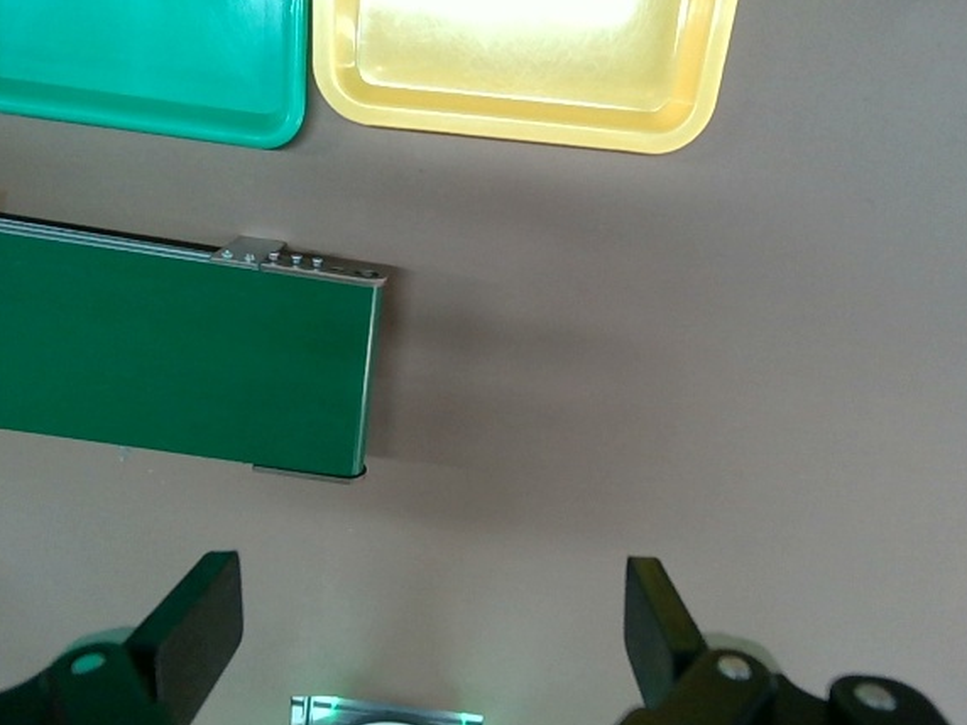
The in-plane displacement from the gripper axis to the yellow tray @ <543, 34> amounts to 5 cm right and 23 cm up.
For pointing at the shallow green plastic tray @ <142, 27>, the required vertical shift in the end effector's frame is up.
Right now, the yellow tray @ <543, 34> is 38 cm from the gripper tips.
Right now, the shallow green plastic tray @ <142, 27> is 44 cm from the gripper tips.
